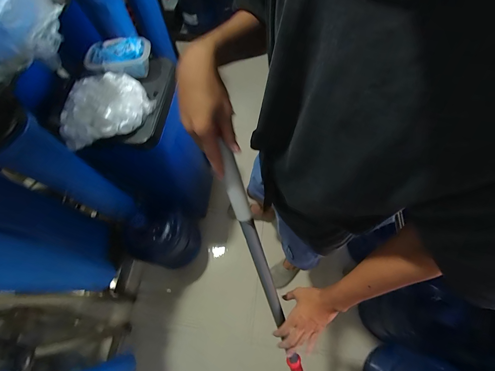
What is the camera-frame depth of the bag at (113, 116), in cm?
68.1
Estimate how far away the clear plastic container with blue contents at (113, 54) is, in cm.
74.8
